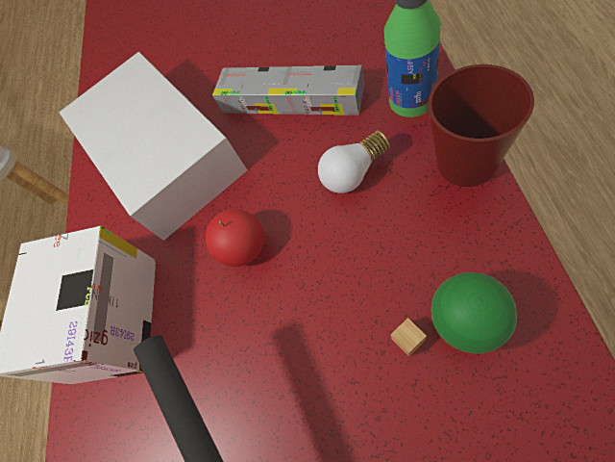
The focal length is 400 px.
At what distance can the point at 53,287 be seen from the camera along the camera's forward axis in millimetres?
373

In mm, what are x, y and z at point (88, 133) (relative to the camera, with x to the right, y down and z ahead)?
(-270, -121, 497)

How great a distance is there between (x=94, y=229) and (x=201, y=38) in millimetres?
390

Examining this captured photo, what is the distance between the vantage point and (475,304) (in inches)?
12.15

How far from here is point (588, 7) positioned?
1324mm

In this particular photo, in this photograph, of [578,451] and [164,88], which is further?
[164,88]

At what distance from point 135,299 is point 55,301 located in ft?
0.244

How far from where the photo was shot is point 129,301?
41.1cm

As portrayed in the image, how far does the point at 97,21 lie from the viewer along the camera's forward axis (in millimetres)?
723

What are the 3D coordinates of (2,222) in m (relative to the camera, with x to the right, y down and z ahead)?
(-1.167, -0.031, 1.538)

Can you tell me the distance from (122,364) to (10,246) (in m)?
1.428

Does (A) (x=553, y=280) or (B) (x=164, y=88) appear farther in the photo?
(B) (x=164, y=88)

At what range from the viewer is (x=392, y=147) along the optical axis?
1.526 feet

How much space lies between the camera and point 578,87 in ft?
3.964

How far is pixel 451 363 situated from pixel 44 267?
389 millimetres

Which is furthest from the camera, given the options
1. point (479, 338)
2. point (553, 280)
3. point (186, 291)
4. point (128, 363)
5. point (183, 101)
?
point (183, 101)

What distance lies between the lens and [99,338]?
1.179 ft
